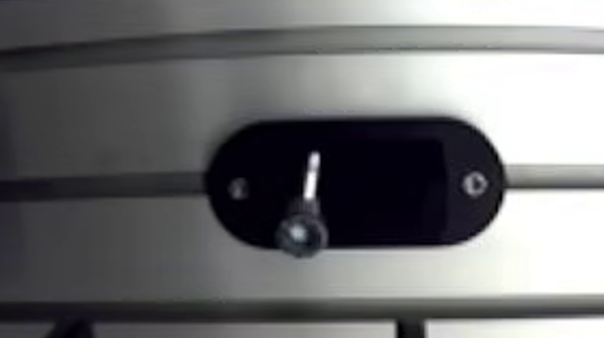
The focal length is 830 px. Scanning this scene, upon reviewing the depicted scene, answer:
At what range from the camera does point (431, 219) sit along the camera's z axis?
28.4cm

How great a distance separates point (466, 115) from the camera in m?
0.290

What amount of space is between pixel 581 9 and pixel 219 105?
133 millimetres

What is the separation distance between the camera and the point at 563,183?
297 millimetres

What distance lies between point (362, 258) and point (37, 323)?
0.136 m

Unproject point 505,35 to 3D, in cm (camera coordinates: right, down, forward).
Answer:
(7.2, -4.9, 29.0)

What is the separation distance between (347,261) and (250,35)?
0.295ft

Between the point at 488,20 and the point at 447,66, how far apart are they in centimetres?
2.2

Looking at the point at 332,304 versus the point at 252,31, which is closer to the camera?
the point at 252,31

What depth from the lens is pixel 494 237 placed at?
29.8 cm

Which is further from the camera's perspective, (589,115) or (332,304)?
(332,304)

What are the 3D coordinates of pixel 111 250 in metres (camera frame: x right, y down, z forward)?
(-0.073, 0.030, 0.313)

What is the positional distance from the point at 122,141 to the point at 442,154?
11.7cm

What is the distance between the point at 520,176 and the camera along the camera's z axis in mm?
298

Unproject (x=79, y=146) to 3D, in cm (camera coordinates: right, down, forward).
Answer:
(-8.4, -1.0, 30.6)

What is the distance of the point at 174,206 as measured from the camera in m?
0.308

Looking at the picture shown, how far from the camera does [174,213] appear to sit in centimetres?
30.8

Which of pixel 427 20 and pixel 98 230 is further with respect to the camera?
pixel 98 230

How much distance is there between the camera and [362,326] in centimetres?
30.9

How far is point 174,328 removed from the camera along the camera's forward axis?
317 mm

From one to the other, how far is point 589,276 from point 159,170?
16.5 centimetres
